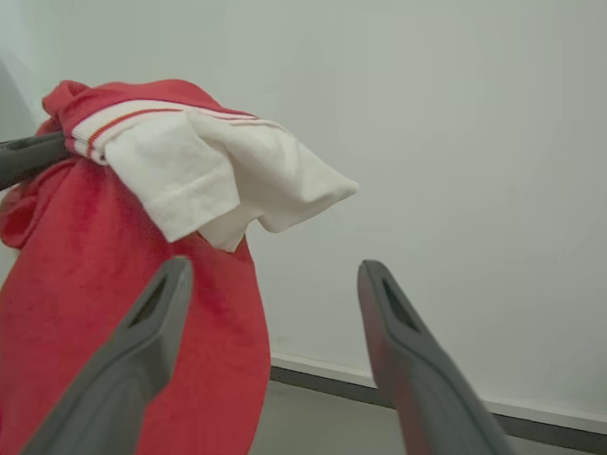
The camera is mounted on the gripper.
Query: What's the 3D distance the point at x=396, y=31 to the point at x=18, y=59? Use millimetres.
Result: Approx. 774 millimetres
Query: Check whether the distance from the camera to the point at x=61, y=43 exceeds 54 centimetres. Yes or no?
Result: Yes
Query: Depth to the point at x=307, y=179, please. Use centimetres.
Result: Approx. 20.6 centimetres
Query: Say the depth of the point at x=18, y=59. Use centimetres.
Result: Approx. 84.3 centimetres
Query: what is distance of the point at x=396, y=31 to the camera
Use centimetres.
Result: Approx. 55.1 centimetres
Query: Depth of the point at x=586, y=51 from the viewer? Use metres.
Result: Approx. 0.483 metres
